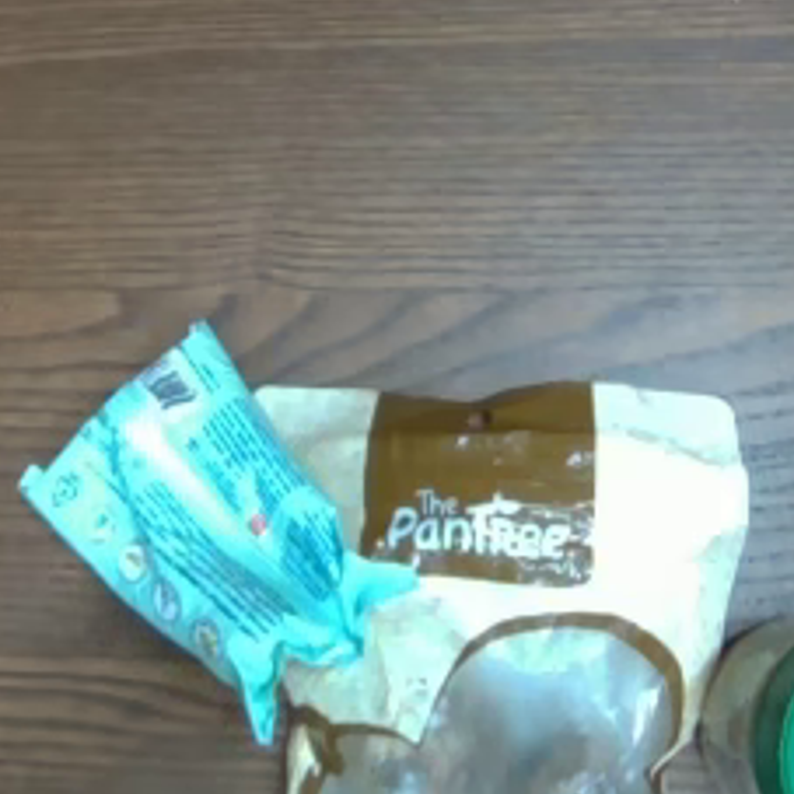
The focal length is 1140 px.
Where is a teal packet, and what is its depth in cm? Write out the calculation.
Location: (176, 498)
Edge pixels: (139, 615), (295, 470)
Apparent size = √((295 − 139)² + (615 − 470)²) = 213 px
True size ≈ 6.4 cm
Distance = focal length × true size ÷ apparent size = 1140 × 6.4 ÷ 213 = 34.3 cm
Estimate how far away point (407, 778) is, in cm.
32.0
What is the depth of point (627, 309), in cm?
37.2
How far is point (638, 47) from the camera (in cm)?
39.0
